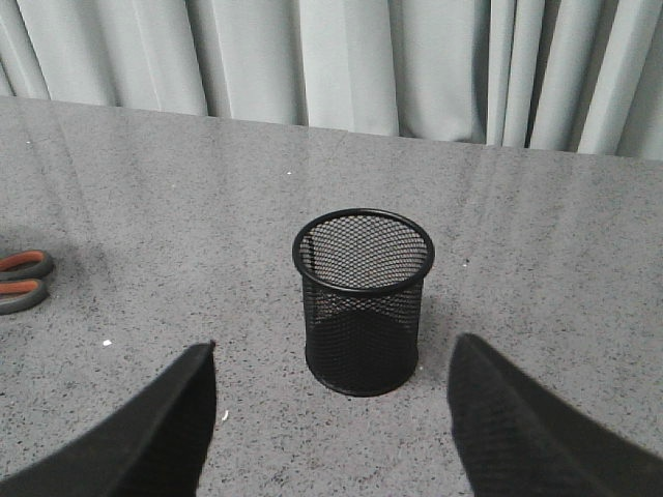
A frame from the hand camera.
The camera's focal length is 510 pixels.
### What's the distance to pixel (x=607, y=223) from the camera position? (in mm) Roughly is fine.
508 mm

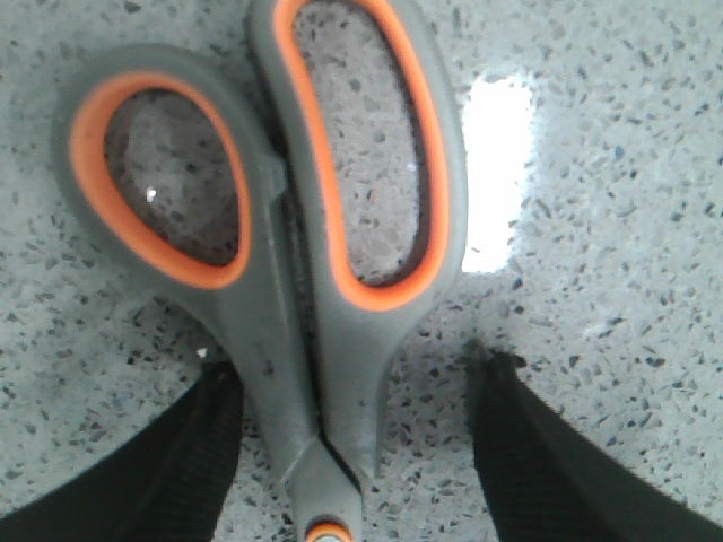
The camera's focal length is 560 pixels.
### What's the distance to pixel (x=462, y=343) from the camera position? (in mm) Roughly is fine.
123 mm

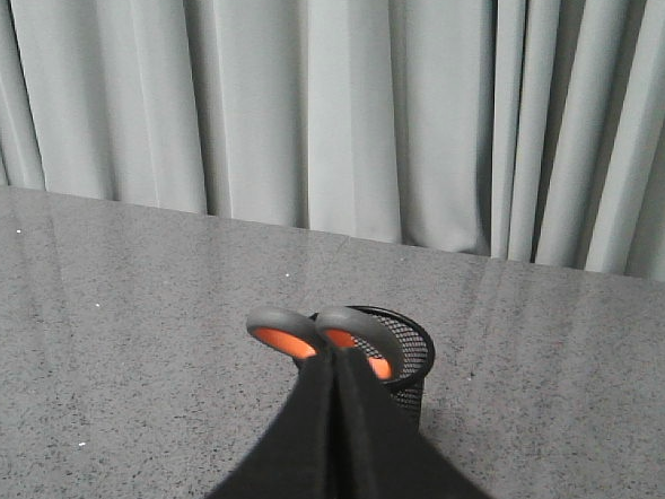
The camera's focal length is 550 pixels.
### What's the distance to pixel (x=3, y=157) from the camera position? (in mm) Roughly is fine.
876 mm

